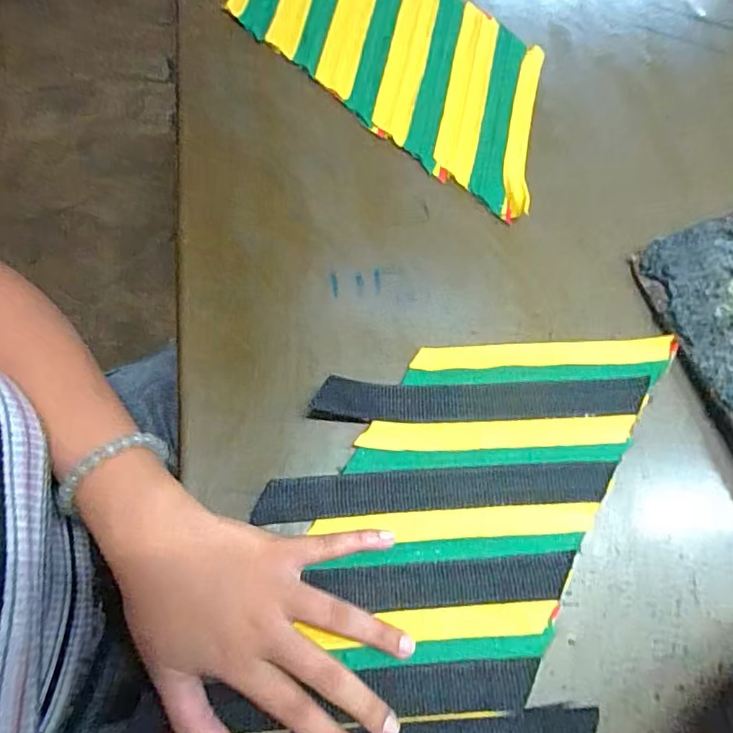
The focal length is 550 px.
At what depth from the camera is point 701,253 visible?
38.1 centimetres

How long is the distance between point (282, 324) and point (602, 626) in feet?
0.867

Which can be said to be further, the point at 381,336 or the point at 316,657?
the point at 381,336

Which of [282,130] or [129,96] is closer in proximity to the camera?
[282,130]

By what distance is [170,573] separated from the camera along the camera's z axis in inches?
10.86

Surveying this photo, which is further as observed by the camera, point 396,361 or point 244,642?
point 396,361

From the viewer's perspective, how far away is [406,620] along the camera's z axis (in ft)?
1.006

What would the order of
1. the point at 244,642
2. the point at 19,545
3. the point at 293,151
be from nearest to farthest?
the point at 19,545 → the point at 244,642 → the point at 293,151

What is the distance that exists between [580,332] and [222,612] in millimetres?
276

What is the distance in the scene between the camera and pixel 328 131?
426mm

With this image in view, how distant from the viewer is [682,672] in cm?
30.5

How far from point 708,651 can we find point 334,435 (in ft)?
0.799

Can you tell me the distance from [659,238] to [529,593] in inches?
10.13

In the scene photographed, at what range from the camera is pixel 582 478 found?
334 mm

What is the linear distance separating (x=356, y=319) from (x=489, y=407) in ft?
0.343

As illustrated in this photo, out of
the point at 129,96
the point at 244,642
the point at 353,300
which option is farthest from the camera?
the point at 129,96

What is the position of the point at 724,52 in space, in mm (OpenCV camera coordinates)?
(315, -276, 484)

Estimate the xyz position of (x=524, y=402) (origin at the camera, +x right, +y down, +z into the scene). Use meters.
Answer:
(0.100, 0.023, 0.350)

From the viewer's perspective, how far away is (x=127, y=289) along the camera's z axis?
3.903ft

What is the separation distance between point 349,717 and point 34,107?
5.317 feet

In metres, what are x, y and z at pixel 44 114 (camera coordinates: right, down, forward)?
(-0.806, -0.631, 1.380)

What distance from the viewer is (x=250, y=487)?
0.333 meters

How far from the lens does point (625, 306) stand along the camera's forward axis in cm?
37.7
